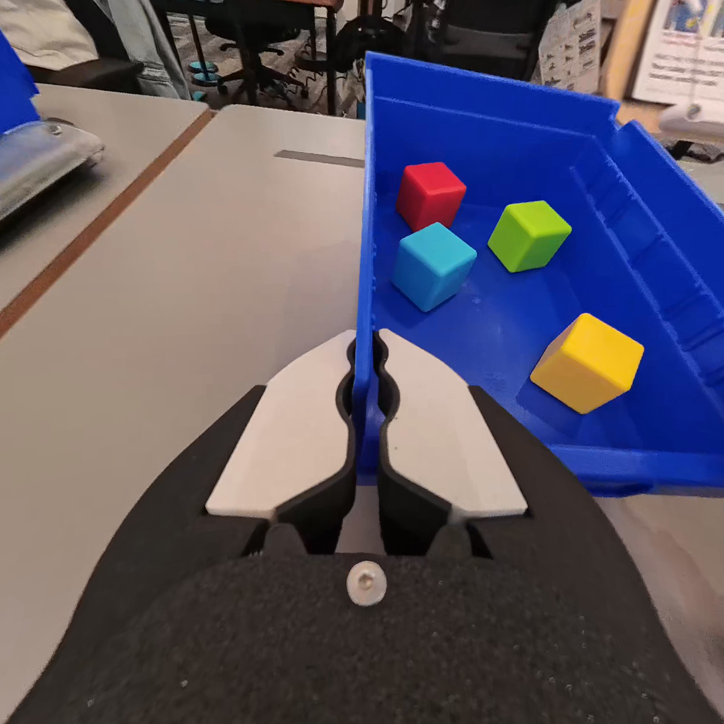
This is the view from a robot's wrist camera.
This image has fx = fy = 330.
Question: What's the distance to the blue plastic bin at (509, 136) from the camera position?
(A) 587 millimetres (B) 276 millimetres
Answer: (B)

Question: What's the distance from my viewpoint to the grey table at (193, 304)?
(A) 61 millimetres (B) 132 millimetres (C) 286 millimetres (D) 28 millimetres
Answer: (C)

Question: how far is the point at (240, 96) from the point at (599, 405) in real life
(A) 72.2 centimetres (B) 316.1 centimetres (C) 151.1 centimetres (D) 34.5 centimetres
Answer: (B)

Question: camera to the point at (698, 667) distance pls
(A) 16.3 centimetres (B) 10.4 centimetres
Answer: (A)

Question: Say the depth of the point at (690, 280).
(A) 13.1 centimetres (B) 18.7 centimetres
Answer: (B)

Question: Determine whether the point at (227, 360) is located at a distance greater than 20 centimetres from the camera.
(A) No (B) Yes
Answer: (B)

